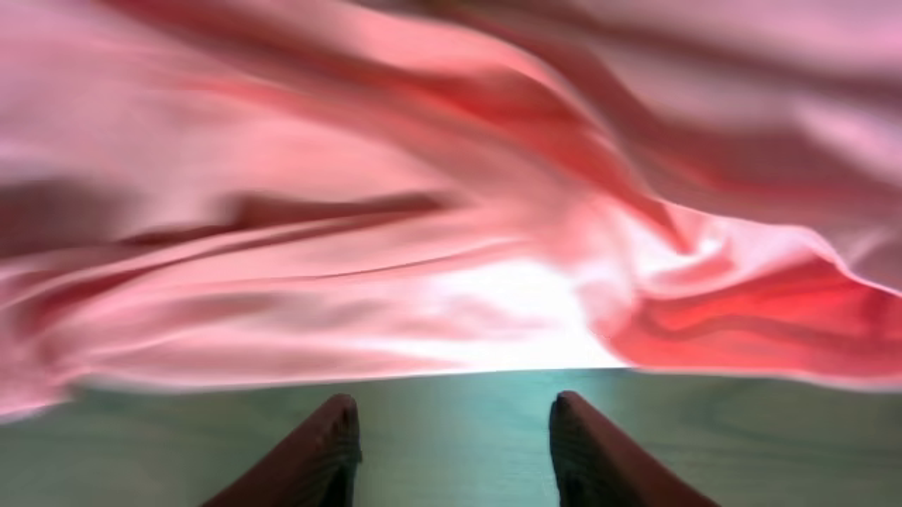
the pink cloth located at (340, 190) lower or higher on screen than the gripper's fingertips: higher
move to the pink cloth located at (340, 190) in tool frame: left: 38 mm, then up: 24 mm, then forward: 75 mm
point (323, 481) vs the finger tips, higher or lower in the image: lower
